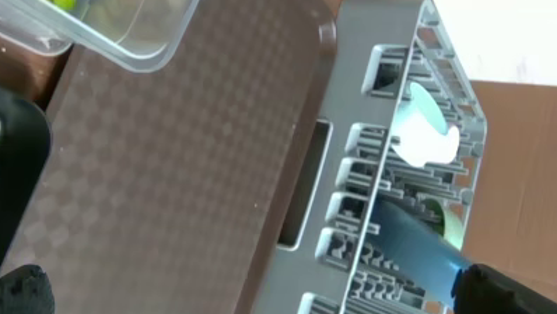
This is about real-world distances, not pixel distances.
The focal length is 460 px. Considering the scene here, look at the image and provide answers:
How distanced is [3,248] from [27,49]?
0.377 feet

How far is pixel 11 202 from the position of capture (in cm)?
24.3

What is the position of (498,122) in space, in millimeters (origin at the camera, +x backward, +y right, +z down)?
(-1040, 490, -78)

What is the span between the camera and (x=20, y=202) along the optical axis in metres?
0.241

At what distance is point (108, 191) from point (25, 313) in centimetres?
25.3

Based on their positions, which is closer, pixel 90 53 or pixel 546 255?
pixel 90 53

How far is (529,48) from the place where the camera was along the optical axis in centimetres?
89.8

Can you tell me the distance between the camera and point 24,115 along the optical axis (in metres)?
0.238

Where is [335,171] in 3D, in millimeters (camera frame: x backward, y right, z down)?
(-504, 61, 15)

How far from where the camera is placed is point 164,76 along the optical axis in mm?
347

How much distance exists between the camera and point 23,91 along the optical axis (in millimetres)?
261

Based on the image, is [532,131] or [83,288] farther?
[532,131]

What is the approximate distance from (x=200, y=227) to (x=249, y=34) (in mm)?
185

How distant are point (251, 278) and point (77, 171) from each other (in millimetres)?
249

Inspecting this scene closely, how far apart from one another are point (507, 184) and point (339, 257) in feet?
2.178

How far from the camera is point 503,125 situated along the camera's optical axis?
1.034 meters

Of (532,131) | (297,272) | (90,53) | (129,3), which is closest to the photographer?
(129,3)

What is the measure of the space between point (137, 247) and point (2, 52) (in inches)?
7.05

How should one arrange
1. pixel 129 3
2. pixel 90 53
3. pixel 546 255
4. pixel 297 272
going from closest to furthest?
pixel 129 3, pixel 90 53, pixel 297 272, pixel 546 255

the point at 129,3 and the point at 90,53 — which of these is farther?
the point at 90,53

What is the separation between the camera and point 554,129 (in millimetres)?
980

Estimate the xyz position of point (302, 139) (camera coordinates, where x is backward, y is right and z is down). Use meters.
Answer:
(-0.520, 0.027, -0.020)

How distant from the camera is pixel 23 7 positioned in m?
0.163
